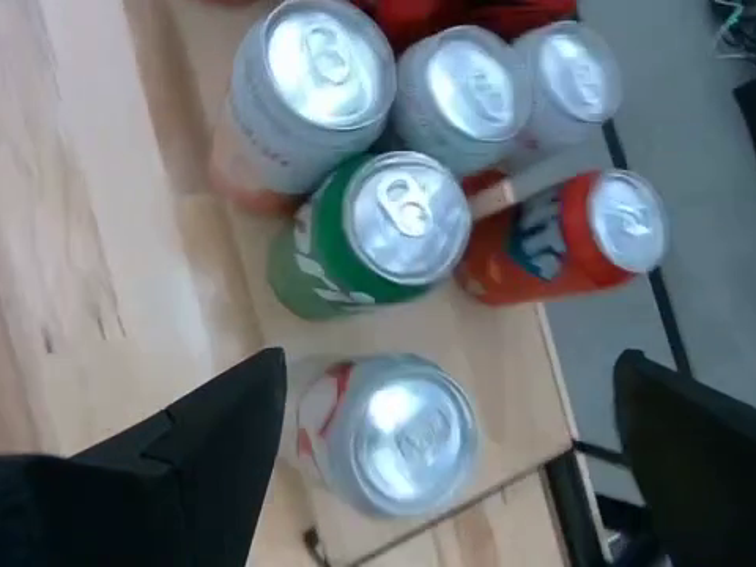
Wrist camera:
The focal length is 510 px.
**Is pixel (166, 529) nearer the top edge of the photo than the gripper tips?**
no

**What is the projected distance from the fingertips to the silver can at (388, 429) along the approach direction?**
0.070 m

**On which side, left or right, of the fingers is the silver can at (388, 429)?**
left

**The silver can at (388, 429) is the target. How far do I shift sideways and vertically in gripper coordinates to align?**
left: 0.017 m / down: 0.065 m

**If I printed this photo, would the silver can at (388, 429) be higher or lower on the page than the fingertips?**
lower

